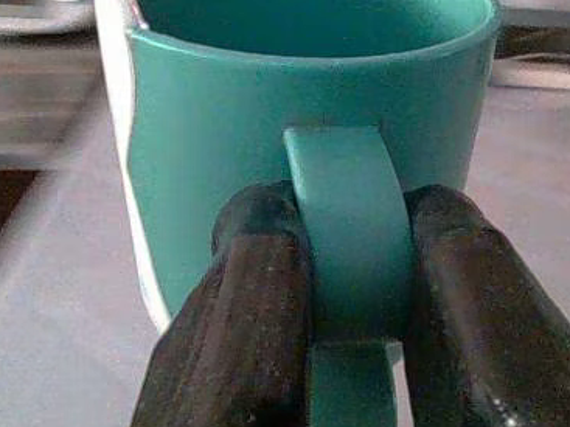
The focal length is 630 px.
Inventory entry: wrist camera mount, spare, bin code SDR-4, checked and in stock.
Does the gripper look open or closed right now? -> Its fingers are partly open, with the handle between them.
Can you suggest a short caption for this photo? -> Two dark gripper fingers on either side of a teal mug's handle.
What's the distance from my viewpoint to the teal mug located at column 275, row 76? [cm] -> About 9.2 cm.
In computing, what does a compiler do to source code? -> Translates it into lower-level code, often machine code.
camera to the surface at column 255, row 256 distance pls
[cm] -> About 7.3 cm.
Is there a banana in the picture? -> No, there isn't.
Let me know the depth of the surface at column 253, row 362. [cm] -> About 6.2 cm.
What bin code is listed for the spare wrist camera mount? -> SDR-4
how far away is the surface at column 267, row 5 from the teal mug located at column 275, row 76
[cm] -> About 8.4 cm.
